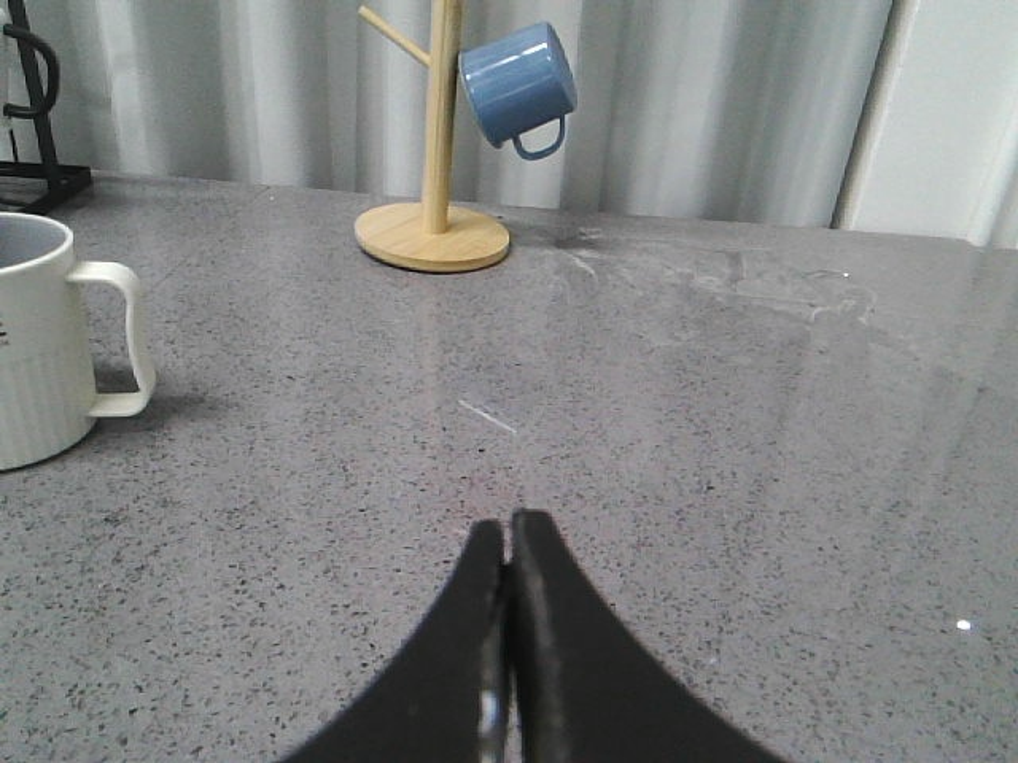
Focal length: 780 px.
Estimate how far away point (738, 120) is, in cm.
73.1
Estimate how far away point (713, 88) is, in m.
0.709
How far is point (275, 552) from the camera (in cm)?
31.2
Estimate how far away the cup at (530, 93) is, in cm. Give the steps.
True size: about 7.6 cm
Edges: (474, 115), (572, 77)
Apparent size = sqrt((572 - 474)^2 + (115 - 77)^2) = 105 px
Distance from the camera = focal length * true size / apparent size = 780 * 7.6 / 105 = 56.5 cm
